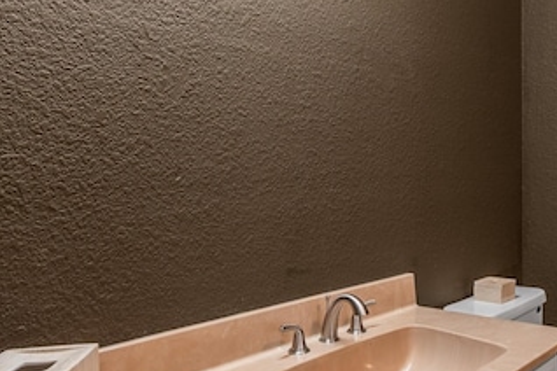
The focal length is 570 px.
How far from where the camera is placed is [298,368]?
1.17m

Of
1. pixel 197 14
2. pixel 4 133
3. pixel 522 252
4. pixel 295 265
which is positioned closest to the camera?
pixel 4 133

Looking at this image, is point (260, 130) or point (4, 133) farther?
point (260, 130)

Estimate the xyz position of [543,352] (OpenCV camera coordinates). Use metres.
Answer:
(0.53, 0.33, 1.15)

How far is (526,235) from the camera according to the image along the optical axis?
2.14 metres

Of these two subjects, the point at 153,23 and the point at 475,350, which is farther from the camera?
the point at 475,350

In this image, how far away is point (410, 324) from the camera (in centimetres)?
140

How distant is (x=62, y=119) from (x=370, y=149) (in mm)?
797

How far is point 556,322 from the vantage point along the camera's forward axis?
2090 mm

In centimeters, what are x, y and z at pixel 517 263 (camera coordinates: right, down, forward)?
(91, 29, 213)

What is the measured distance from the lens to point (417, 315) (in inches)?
58.5

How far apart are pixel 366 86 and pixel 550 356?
75 centimetres

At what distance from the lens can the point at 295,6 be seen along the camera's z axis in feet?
4.21

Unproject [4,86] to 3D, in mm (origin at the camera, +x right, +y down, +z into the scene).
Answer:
(-403, -150, 885)

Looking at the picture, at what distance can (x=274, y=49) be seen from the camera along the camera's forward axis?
125 centimetres

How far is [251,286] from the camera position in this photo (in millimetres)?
1237

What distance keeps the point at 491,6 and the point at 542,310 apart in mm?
1105

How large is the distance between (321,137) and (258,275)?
0.35m

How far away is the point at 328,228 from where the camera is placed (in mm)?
1389

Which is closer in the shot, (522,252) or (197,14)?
(197,14)

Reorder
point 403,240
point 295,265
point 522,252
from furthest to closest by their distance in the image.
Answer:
point 522,252 → point 403,240 → point 295,265

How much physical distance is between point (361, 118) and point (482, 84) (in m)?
0.68

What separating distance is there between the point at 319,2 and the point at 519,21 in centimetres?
114
